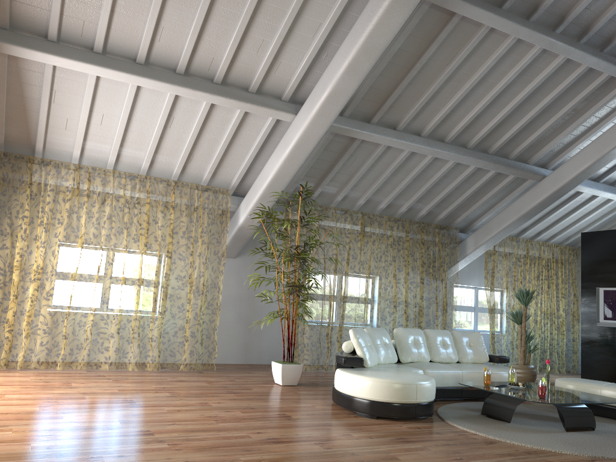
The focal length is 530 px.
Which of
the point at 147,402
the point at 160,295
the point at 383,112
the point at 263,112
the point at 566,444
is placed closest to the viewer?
the point at 566,444

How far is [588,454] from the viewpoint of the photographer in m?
4.11

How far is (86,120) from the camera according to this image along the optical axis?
20.6 feet

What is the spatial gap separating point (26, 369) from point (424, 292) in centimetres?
973

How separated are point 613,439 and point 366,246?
9.23 meters

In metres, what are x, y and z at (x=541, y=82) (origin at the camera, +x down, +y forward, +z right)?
(-1.90, 6.84, 3.00)

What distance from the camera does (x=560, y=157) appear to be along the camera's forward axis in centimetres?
837

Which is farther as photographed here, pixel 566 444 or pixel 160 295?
pixel 160 295

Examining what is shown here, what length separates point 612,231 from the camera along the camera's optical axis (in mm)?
8959

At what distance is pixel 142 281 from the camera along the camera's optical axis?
61.8 feet

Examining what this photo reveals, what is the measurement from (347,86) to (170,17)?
6.34 ft

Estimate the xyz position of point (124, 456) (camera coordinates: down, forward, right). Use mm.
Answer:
(1393, 3291, -1130)

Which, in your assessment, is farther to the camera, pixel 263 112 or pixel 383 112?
pixel 383 112

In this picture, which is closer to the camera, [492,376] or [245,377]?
[492,376]

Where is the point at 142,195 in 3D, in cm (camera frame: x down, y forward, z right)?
(-91, 1351, -420)

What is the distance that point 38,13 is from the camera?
512 cm

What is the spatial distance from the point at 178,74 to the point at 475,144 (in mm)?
4304

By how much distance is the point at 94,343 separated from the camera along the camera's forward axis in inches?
509

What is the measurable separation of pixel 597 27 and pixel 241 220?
5.06 metres

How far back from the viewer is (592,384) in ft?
19.5

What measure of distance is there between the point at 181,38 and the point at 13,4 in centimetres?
155

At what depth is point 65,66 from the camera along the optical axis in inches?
211

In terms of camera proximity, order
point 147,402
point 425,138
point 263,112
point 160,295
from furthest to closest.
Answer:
point 160,295
point 425,138
point 263,112
point 147,402
